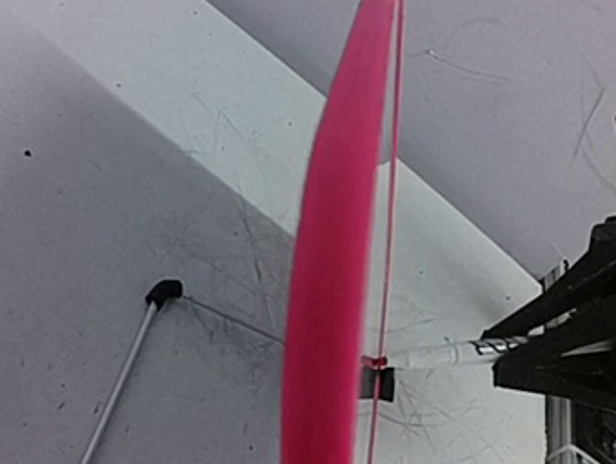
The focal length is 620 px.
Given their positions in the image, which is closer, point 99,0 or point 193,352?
point 193,352

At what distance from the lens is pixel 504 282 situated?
26.01 inches

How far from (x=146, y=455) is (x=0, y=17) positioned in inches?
14.21

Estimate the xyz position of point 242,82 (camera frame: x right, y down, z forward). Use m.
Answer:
(-0.065, -0.147, 0.600)

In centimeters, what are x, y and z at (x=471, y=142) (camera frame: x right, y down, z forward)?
(18.9, -10.3, 69.4)

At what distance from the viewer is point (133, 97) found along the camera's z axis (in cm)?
47.9

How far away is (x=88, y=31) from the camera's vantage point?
49.8cm

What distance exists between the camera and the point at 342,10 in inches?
26.43

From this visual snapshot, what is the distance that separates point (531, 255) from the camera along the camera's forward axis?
0.73 metres

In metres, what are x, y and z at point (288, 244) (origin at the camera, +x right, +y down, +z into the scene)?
(-0.015, 0.010, 0.477)

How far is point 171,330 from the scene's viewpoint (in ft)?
1.18

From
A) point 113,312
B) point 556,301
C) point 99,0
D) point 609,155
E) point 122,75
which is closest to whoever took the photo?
point 556,301

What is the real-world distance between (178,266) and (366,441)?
0.17m

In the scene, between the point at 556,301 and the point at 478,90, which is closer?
the point at 556,301

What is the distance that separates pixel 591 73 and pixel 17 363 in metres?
0.62

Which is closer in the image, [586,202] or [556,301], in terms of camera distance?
[556,301]

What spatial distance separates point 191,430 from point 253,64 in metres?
0.42

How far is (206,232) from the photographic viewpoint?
43.2 centimetres

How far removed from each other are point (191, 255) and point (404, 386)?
0.601 feet

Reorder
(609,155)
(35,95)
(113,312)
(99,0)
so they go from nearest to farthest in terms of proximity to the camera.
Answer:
(113,312), (35,95), (99,0), (609,155)

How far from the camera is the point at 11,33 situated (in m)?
0.43

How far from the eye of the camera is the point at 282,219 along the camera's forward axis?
0.49m

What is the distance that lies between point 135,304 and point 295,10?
17.87 inches
